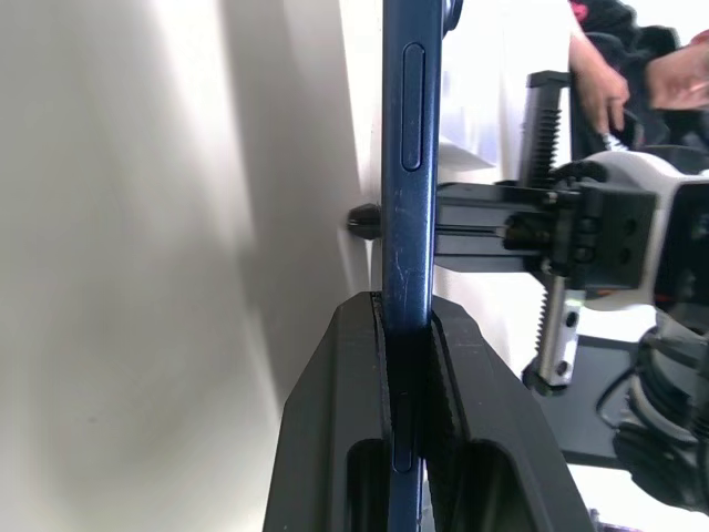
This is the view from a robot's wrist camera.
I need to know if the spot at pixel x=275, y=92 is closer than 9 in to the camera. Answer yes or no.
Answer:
Yes.
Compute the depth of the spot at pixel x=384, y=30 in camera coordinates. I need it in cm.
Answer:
7.2 cm.
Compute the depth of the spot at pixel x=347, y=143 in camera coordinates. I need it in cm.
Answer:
14.4 cm.
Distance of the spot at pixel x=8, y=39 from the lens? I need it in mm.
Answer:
70 mm.
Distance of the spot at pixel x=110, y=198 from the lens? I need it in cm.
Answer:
8.3 cm.
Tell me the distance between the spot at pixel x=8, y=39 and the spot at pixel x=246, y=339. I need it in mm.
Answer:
73 mm.
